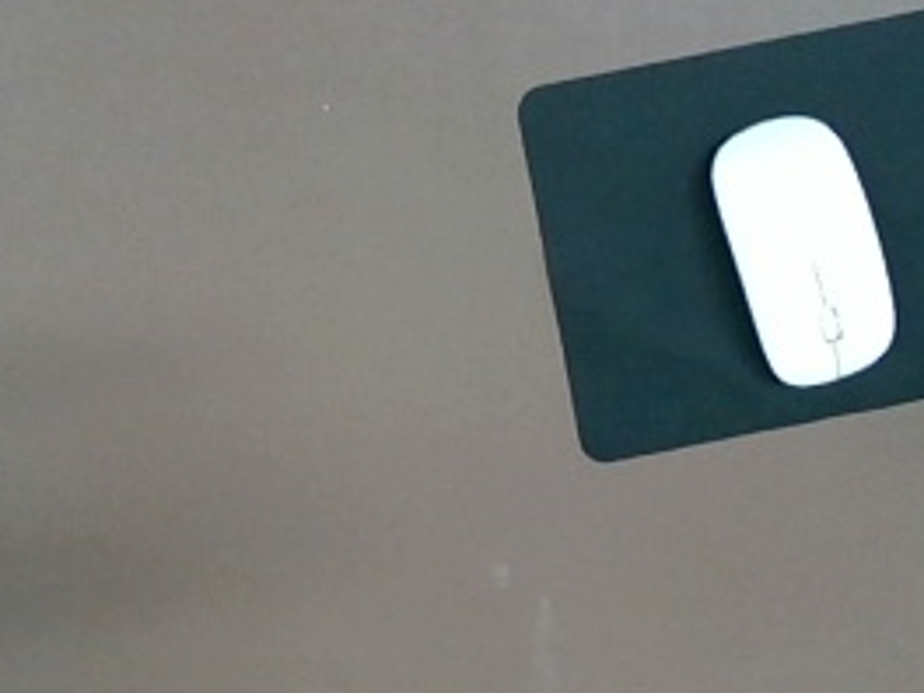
Operator: Length of the mouse near (789, 187) (longest side) in cm? Return JSON.
Robot: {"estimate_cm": 11.3}
Operator: Depth estimate for the mouse near (789, 187), please. In cm, please. Return JSON.
Robot: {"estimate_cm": 55.4}
Operator: How broad is the mouse near (789, 187) in cm? Return JSON.
Robot: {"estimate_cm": 5.8}
